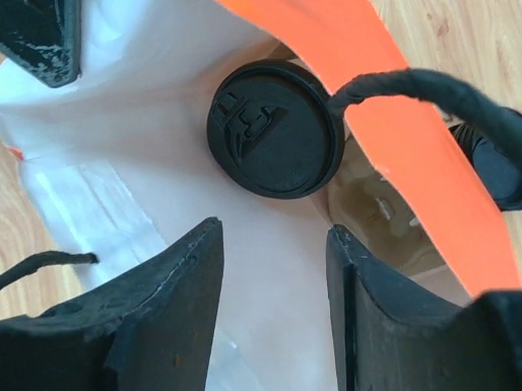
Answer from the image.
Query: How much does the wrist need to advance for the fingertips to be even with the black lid at pixel <272, 128>?
Result: It's 112 mm.
Query: Is the bag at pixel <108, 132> leftward or rightward of the gripper?
Result: For the bag, it's left.
Query: Find the depth of the bag.
Result: Somewhere near 221 mm.
Query: how much do we shift the wrist sideways to center the fingers on the black lid at pixel <272, 128>
Result: It comes to 6 mm to the left.
